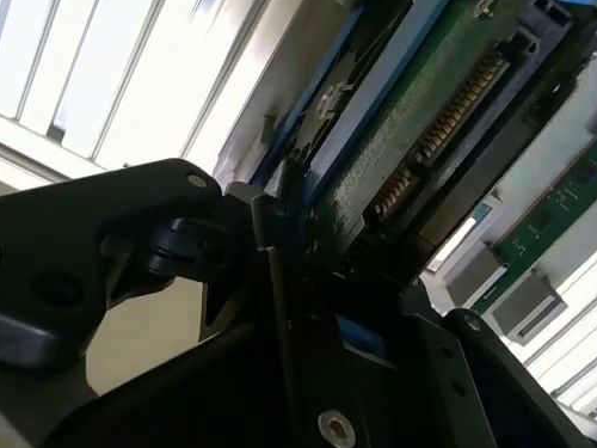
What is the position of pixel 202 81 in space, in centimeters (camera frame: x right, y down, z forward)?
(-4.6, -6.8, 22.5)

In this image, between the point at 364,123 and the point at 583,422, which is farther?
the point at 583,422

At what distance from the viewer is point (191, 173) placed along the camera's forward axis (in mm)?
114

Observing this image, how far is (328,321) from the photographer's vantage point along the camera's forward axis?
0.088 metres

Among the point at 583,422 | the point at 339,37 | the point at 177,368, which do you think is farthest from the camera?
the point at 583,422

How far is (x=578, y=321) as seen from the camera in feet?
0.952

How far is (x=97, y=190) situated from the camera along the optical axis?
0.092 metres

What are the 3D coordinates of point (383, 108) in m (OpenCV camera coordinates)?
(0.022, -0.030, 0.123)

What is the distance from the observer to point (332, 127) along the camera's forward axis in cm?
15.1

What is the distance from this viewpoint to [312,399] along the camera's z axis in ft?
0.227

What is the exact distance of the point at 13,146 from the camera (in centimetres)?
24.5

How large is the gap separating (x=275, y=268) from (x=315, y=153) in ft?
0.218

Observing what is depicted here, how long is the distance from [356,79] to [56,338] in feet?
0.399

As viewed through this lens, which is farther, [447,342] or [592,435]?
[592,435]

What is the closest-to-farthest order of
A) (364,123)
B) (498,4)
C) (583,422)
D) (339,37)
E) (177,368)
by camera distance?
(177,368), (498,4), (364,123), (339,37), (583,422)

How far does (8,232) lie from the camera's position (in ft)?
0.242

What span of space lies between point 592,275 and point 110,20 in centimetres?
29.1

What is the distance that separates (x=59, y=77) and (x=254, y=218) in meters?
0.168

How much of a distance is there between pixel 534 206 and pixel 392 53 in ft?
0.512

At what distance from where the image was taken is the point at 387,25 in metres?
0.150

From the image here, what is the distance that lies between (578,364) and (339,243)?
27.5 centimetres

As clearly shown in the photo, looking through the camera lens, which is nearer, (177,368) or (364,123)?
(177,368)

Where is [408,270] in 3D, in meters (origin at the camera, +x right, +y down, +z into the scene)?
(0.027, 0.011, 0.114)
